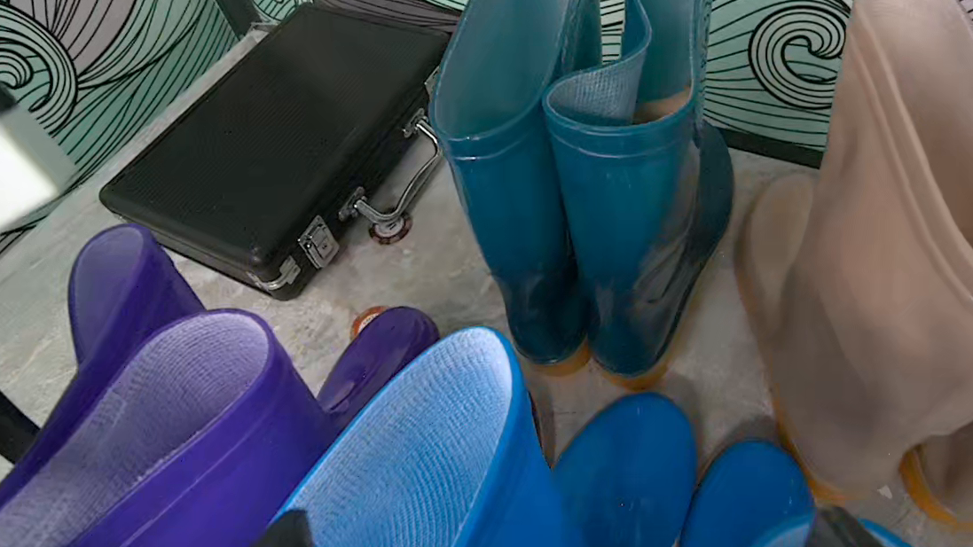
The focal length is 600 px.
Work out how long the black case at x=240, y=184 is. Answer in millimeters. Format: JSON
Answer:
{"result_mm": 293}
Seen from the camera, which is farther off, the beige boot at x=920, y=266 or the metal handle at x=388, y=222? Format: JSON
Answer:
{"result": "metal handle"}
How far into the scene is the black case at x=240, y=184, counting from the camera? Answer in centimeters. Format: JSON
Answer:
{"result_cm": 51.9}
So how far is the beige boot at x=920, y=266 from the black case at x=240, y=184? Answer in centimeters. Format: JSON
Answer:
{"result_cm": 50.4}
